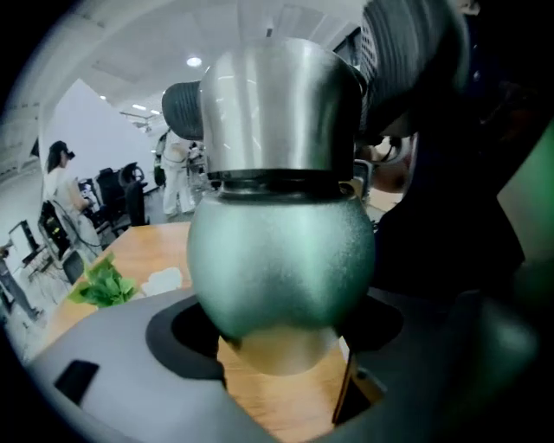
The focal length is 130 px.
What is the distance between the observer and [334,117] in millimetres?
38

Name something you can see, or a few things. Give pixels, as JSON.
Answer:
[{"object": "steel lid", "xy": [281, 112]}]
